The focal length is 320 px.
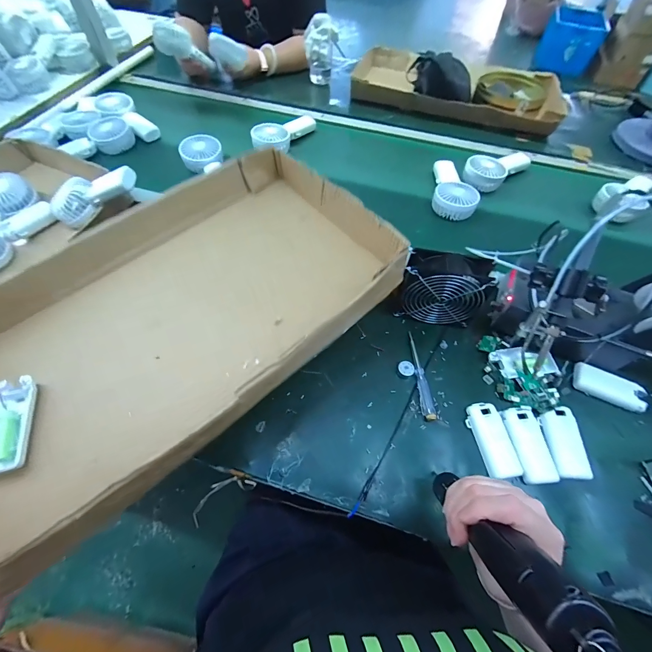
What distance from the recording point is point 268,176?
48.9 cm

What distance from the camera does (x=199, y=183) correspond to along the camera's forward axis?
0.46 metres

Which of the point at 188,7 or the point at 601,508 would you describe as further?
the point at 188,7

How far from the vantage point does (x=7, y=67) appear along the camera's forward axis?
0.76 metres

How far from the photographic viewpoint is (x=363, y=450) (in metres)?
0.42

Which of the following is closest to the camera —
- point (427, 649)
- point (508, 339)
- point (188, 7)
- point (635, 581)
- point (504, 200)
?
point (427, 649)

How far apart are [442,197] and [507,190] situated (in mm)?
208

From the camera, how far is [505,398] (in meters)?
0.46

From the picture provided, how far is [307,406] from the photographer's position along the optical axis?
44.8cm

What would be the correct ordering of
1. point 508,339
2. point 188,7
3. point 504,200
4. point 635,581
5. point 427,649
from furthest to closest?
1. point 188,7
2. point 504,200
3. point 508,339
4. point 635,581
5. point 427,649

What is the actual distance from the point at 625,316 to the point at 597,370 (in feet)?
0.28

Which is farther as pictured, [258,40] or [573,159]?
[258,40]

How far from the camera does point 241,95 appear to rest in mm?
856

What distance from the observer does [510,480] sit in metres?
0.41

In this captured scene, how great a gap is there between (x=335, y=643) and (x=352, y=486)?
17.3cm

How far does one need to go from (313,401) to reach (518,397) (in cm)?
29.2

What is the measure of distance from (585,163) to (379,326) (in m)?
0.71

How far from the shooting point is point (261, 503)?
486mm

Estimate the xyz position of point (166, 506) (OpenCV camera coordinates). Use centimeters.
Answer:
(-49.4, 55.9, 98.2)

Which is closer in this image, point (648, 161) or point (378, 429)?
point (378, 429)

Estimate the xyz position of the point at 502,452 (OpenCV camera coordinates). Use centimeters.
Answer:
(22.9, 16.4, 41.2)

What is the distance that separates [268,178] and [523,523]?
511 mm

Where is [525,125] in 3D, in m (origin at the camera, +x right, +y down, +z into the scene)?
(0.486, -0.488, 0.772)
